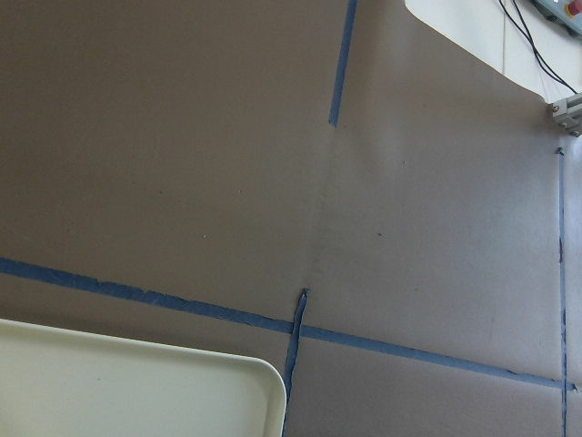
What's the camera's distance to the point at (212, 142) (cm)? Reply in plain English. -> The distance between the camera and the point at (212, 142) comes out to 36.5 centimetres.
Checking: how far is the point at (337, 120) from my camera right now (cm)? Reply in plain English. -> The scene depth at the point at (337, 120) is 43.7 centimetres.
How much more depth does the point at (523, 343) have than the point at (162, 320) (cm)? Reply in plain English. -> From the camera, the point at (523, 343) is more distant than the point at (162, 320) by 19.5 centimetres.
